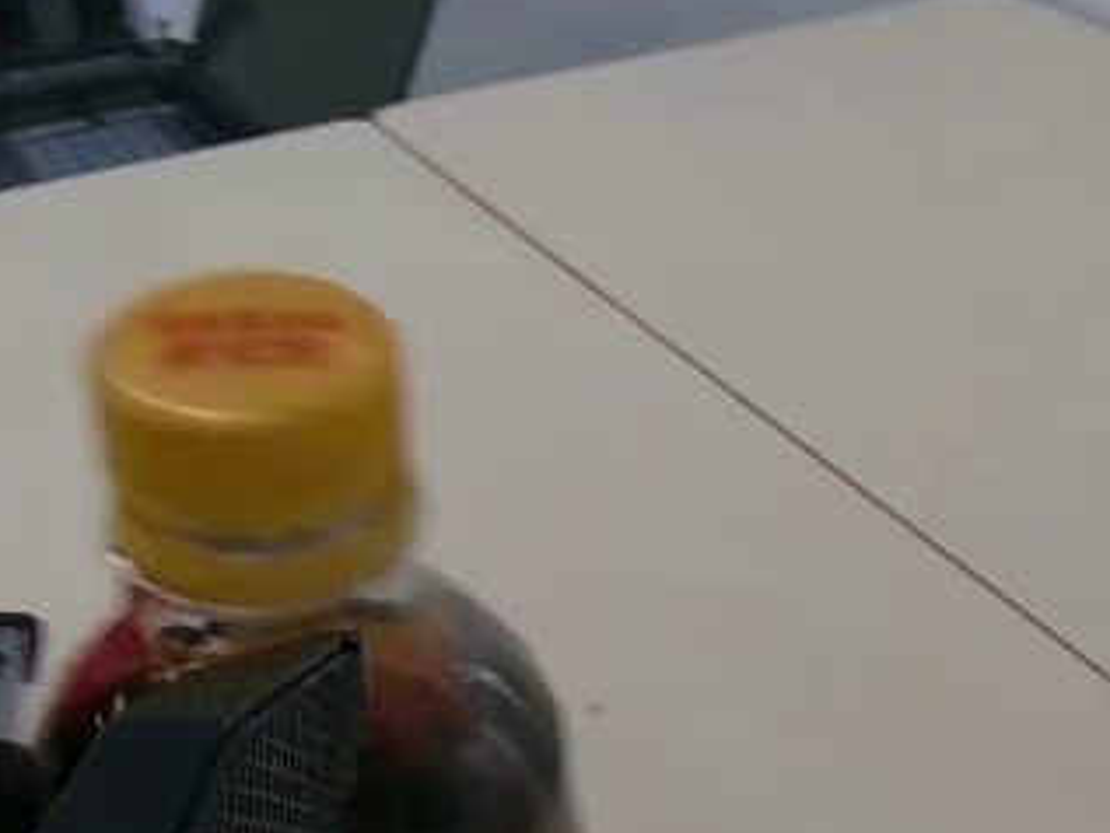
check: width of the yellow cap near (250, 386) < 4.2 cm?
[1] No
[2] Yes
2

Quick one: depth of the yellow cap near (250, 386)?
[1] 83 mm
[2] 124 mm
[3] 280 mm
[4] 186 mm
2

